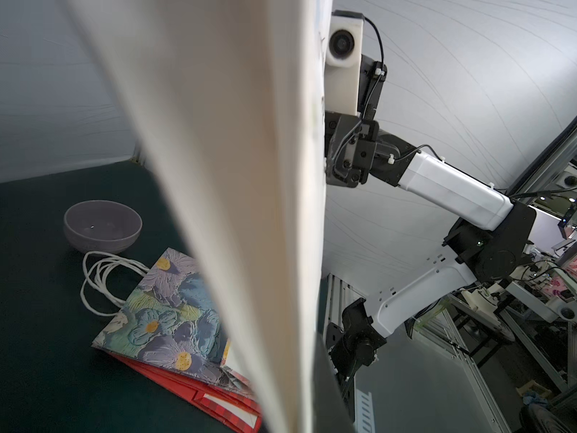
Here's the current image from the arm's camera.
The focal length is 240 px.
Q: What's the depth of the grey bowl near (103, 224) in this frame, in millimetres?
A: Roughly 505 millimetres from the viewpoint.
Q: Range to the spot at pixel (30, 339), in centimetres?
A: Roughly 34.3 centimetres from the viewpoint.
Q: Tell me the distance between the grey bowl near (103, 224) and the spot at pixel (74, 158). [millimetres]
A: It comes to 260 millimetres.
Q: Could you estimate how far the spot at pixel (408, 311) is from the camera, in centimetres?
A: Close to 44.5 centimetres.
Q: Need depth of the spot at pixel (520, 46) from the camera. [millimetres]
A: I'd estimate 520 millimetres.
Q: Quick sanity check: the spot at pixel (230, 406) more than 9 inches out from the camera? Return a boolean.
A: true
